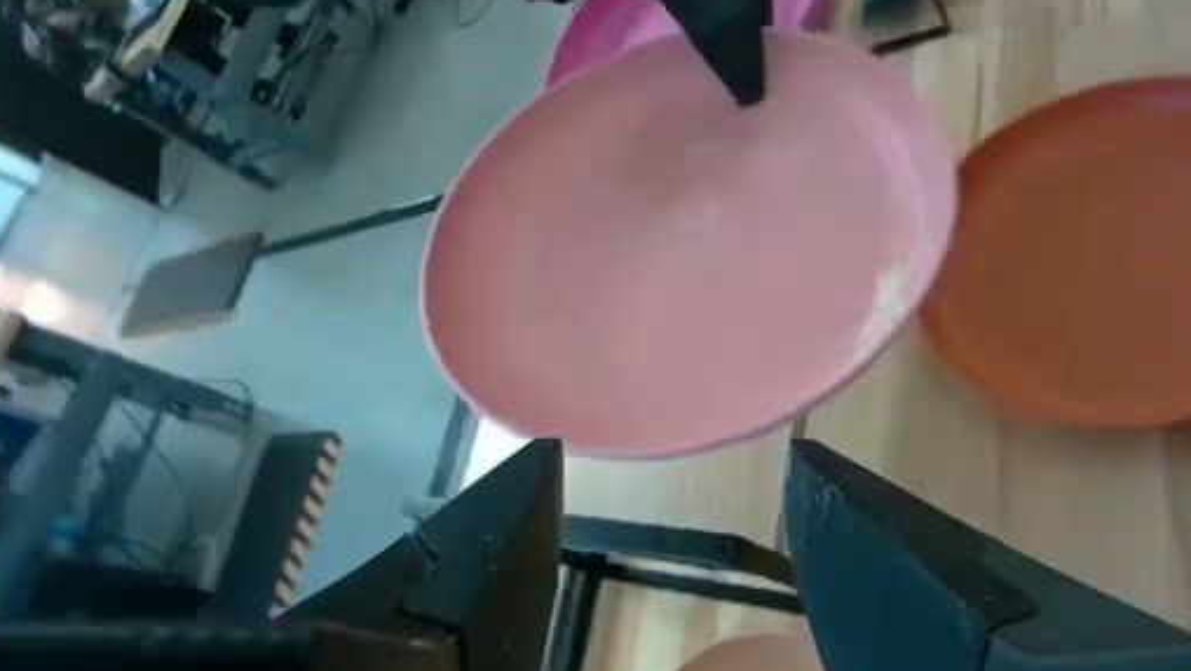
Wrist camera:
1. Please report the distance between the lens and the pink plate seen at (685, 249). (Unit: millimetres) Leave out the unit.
308
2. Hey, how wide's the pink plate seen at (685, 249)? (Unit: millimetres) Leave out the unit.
195
